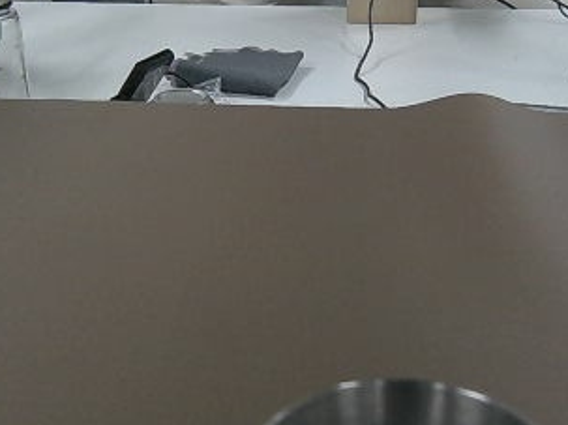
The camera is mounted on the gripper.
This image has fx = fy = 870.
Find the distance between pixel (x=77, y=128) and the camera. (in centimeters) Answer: 54.7 centimeters.
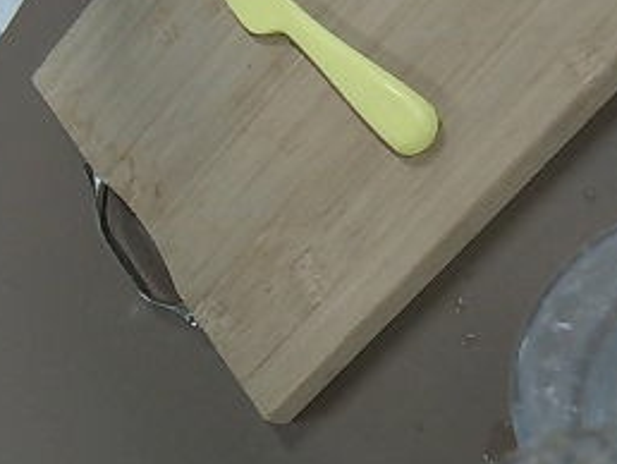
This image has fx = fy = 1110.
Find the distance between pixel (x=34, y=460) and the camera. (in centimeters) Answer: 53.4 centimeters.
